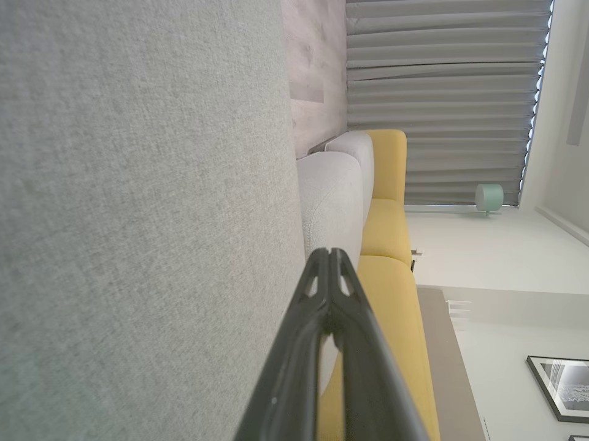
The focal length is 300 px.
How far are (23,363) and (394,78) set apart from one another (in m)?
3.695

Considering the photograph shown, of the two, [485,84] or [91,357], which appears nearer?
[91,357]

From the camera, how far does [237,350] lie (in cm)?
22.3

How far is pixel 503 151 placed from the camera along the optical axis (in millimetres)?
3132

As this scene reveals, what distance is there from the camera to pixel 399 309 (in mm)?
1244

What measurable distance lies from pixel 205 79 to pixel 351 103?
11.603ft

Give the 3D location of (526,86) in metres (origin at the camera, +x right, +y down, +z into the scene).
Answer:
(2.409, -1.414, 2.873)

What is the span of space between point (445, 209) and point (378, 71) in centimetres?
171.9

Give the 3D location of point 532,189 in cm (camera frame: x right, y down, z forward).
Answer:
(271.5, -36.3, 312.7)

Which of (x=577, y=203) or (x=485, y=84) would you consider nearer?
(x=577, y=203)

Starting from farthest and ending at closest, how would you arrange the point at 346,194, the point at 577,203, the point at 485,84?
the point at 485,84, the point at 577,203, the point at 346,194

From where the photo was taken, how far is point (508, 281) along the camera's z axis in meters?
1.856

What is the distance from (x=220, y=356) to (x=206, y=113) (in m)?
0.159

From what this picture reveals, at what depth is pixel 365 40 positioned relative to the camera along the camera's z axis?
316.8cm

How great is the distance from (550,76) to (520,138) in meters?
0.640

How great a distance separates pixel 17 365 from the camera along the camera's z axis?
0.098m

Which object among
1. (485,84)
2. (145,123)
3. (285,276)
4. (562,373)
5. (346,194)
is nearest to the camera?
(145,123)

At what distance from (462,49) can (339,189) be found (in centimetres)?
307.2

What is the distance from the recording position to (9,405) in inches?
3.76

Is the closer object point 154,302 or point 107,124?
point 107,124

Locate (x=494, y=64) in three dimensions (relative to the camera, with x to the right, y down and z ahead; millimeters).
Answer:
(2058, -1621, 2898)

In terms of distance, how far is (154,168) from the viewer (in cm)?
15.2

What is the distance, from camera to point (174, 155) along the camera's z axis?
0.165m
